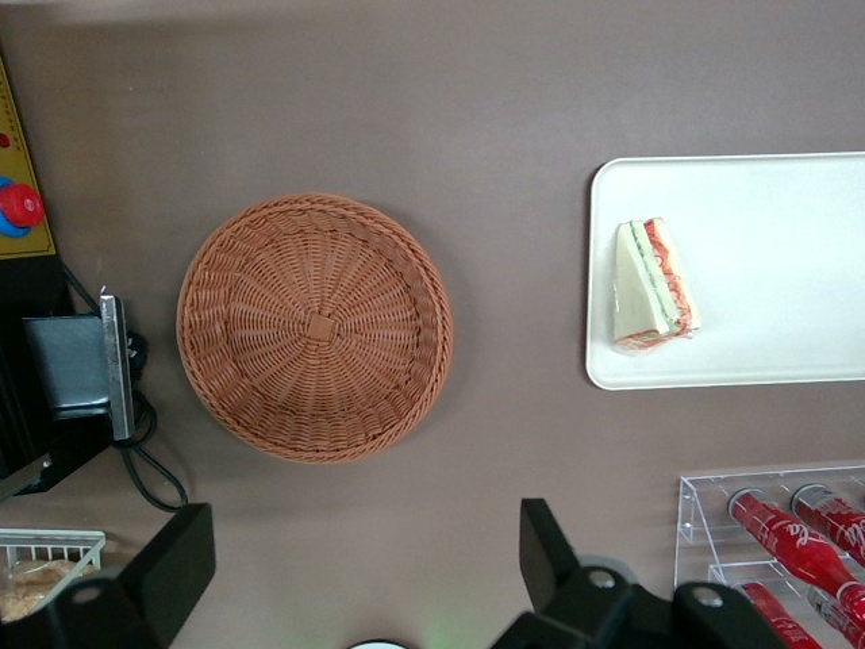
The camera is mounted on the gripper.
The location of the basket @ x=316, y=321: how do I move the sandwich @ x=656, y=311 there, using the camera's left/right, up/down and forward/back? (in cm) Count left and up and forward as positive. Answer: (+35.4, -0.8, +7.9)
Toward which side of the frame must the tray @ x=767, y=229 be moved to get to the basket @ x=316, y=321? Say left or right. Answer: left
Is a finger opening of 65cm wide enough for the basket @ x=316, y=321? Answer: yes
